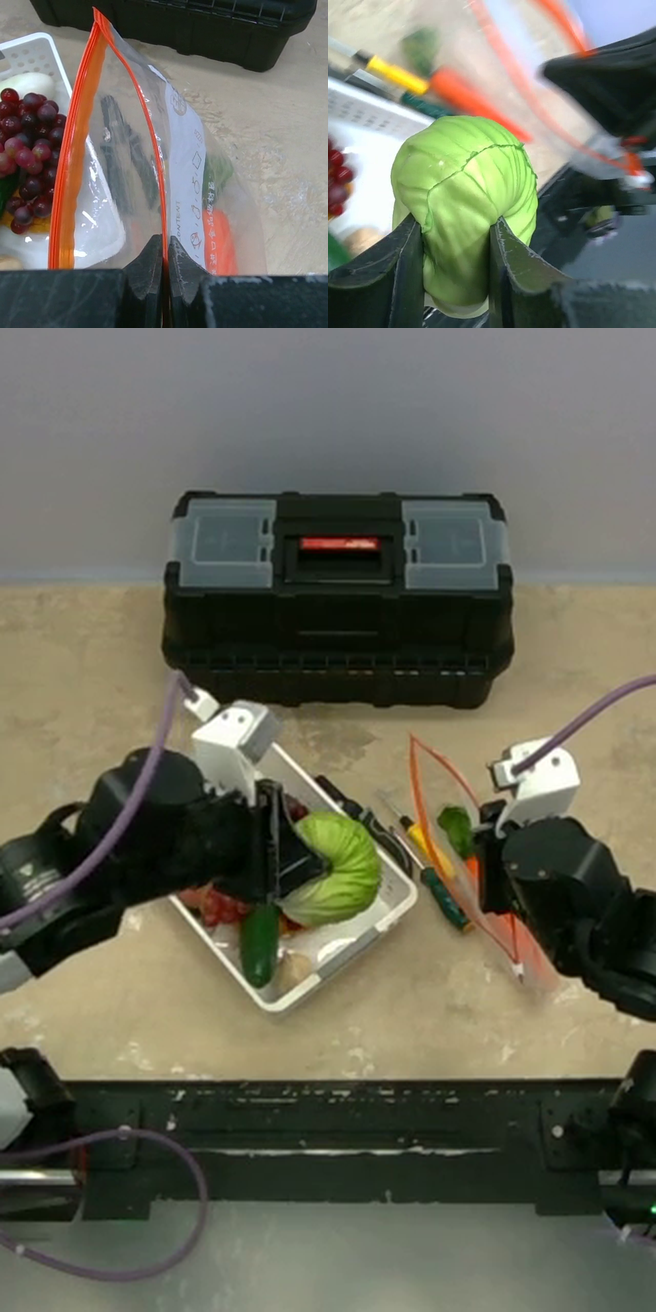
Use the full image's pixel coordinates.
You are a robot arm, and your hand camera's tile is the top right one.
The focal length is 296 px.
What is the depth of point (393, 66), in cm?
39.1
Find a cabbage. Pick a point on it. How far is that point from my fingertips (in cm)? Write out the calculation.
Where the fingertips would meet: at (460, 214), depth ≈ 14.8 cm
Cabbage: at (465, 185), depth ≈ 11.4 cm
Forward = object depth − fingertip depth = 11.4 − 14.8 = -3.4 cm
Right of the fingertips ≈ 0.4 cm
Down from the fingertips ≈ -1.7 cm
Straight-line distance = √(forward² + right² + down²) = √((-3.4)² + 0.4² + (-1.7)²) = 3.8 cm
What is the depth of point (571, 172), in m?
0.539
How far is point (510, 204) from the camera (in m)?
0.130
